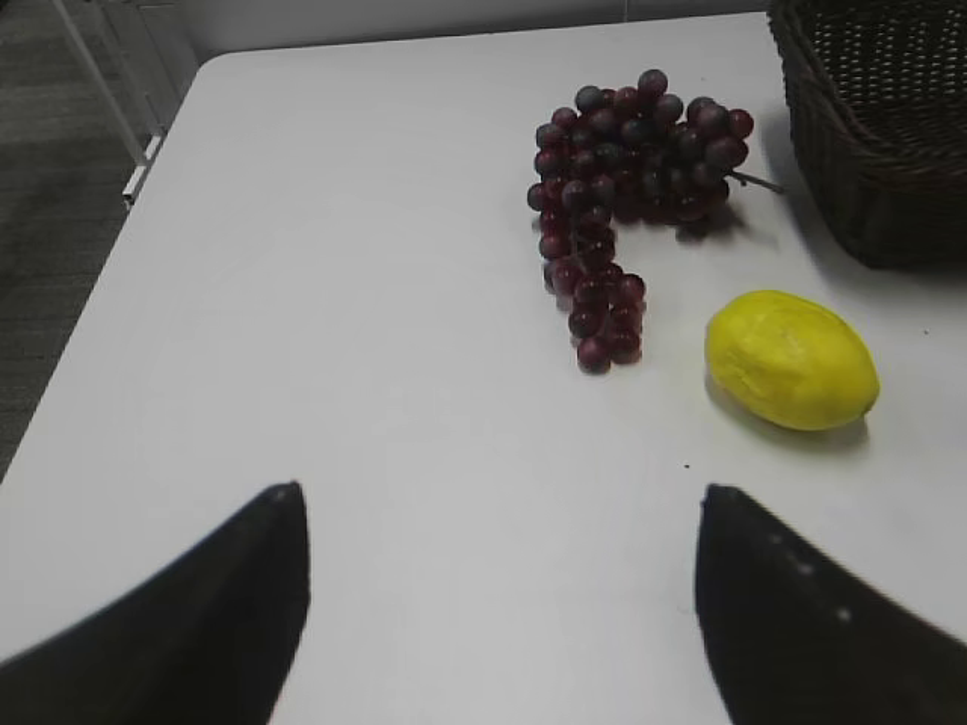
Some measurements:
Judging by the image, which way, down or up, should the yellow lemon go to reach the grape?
Up
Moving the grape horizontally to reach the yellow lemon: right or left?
Right
